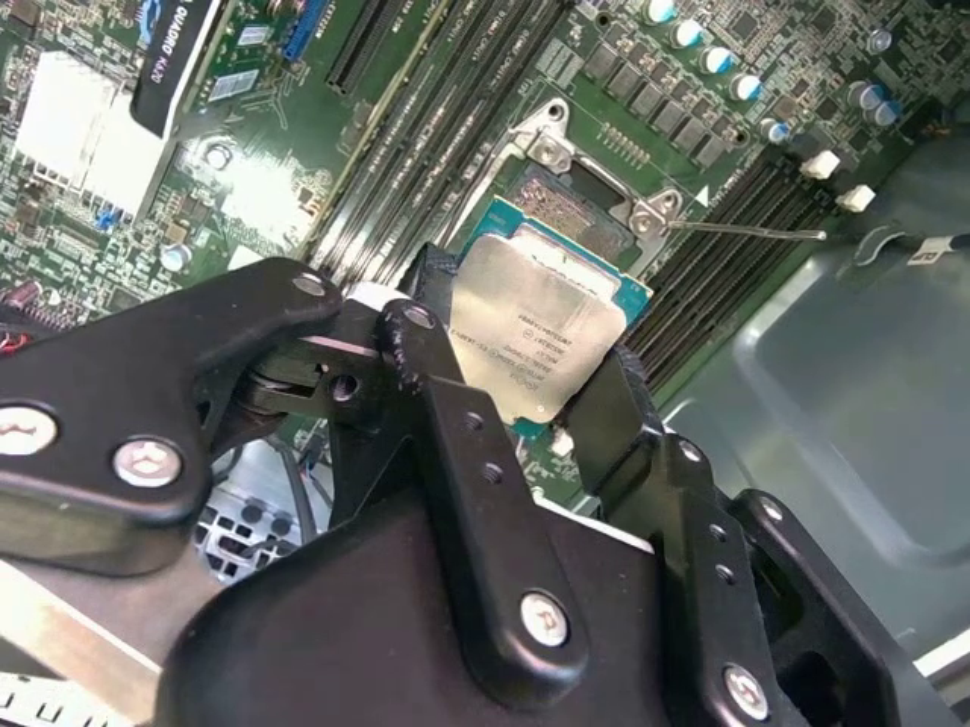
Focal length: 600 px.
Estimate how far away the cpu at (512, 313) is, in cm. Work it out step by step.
True size ≈ 4.2 cm
Edges: (454, 276), (596, 366)
Size in pixels = √((596 − 454)² + (366 − 276)²) = 168 px
Distance = focal length × true size ÷ size in pixels = 600 × 4.2 ÷ 168 = 15.0 cm
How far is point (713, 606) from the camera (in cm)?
7.8
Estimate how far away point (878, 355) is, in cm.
19.8
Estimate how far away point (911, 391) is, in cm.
18.1
